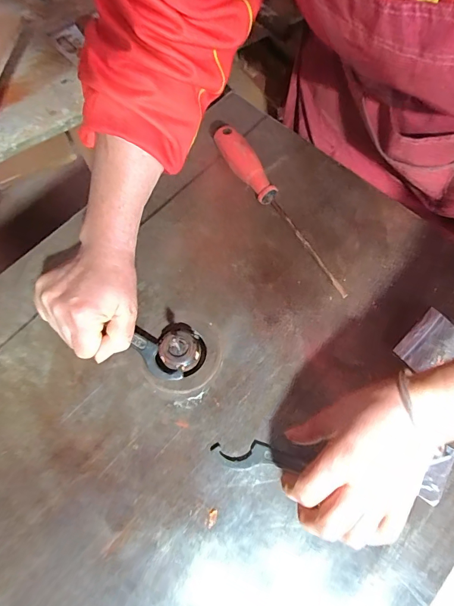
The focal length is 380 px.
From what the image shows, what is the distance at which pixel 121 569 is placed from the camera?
1.091ft

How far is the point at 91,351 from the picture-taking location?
1.237 feet

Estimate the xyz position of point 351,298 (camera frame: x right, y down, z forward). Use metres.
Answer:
(0.140, -0.005, 0.422)

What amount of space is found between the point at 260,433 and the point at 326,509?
104 millimetres

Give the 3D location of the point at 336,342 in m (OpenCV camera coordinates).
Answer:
(0.118, 0.043, 0.405)

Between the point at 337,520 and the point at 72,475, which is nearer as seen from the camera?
the point at 337,520

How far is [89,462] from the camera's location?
1.204 feet

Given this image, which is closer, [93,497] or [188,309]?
[93,497]

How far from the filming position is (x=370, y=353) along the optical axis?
39.8 cm

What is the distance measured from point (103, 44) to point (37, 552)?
0.453 m

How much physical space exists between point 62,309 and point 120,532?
21.1cm

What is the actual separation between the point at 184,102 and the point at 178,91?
11 millimetres

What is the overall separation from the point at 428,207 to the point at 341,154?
147mm

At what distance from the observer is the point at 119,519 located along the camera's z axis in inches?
13.66

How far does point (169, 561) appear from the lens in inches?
13.10

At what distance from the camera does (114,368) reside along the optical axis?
15.70 inches

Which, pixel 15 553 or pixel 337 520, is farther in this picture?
pixel 15 553

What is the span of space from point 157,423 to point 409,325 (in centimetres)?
28.5

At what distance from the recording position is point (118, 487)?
1.170ft

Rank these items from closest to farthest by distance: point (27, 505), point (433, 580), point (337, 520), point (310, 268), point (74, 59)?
point (337, 520) < point (433, 580) < point (27, 505) < point (310, 268) < point (74, 59)

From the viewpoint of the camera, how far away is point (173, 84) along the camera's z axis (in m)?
0.363

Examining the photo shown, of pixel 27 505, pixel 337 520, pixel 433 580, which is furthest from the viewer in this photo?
pixel 27 505

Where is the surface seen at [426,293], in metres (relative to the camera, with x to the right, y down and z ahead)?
(0.226, -0.011, 0.422)
